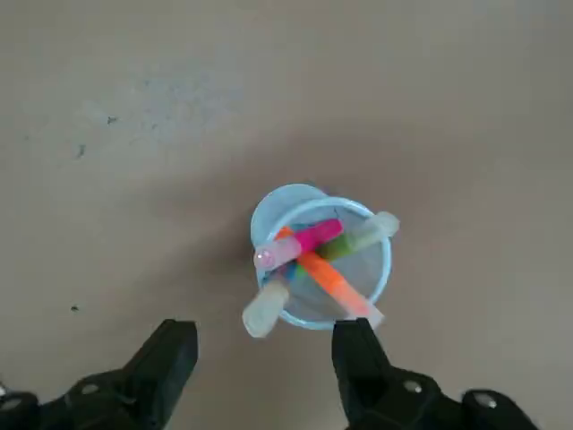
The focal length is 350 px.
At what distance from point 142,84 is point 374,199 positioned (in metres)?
0.22

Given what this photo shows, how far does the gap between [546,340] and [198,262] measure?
1.349 ft

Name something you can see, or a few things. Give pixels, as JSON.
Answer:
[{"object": "clear cup", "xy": [363, 269]}]

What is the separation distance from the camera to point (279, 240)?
0.21 m

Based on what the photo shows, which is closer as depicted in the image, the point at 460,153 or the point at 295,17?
the point at 295,17

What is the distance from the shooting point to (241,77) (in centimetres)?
27.6

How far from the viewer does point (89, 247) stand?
0.28 meters

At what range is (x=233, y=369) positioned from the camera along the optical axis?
0.33 meters

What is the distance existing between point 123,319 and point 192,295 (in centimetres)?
6.3

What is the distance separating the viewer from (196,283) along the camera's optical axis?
30.8 cm

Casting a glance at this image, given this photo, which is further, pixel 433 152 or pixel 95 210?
pixel 433 152

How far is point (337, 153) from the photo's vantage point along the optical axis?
305 mm

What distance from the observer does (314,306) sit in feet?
0.81

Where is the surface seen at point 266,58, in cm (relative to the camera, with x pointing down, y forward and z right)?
(-12.8, 27.7, -1.8)

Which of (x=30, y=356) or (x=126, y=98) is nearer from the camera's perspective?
(x=126, y=98)

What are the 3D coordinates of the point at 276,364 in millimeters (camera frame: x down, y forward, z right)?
(144, 342, -13)

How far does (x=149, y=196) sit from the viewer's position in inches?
11.15

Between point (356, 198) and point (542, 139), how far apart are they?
200 millimetres
